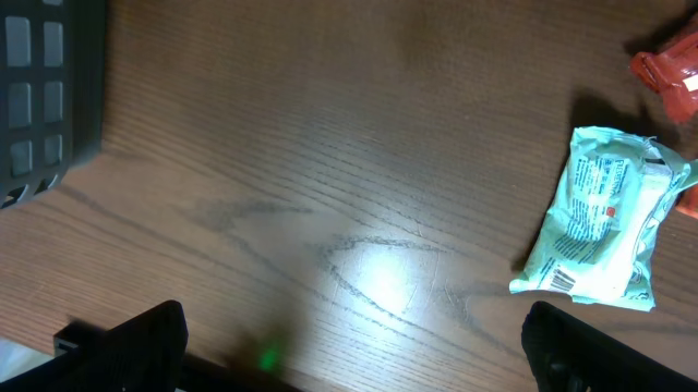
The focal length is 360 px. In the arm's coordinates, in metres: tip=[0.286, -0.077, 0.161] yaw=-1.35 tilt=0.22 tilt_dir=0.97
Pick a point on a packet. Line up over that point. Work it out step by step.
Packet: pixel (626, 175)
Going straight down, the gripper lands at: (386, 174)
Error right in the picture ~ 0.135 m
Error up in the picture ~ 0.018 m
Picture right, in the arm's axes = (cos(yaw), sin(yaw)) = (cos(-1.35), sin(-1.35)) = (0.219, -0.976)
Picture up, in the arm's axes = (-sin(yaw), cos(yaw)) = (0.976, 0.219)
Move = error right * picture right + error up * picture up = 0.135 * (0.219, -0.976) + 0.018 * (0.976, 0.219) = (0.047, -0.128) m
Target = tip + move = (0.286, -0.077) + (0.047, -0.128) = (0.333, -0.205) m
Distance to move = sqrt(0.047**2 + (-0.128)**2) = 0.136 m
Lined up before moving (within 0.02 m)? 0.136 >= 0.02, so no
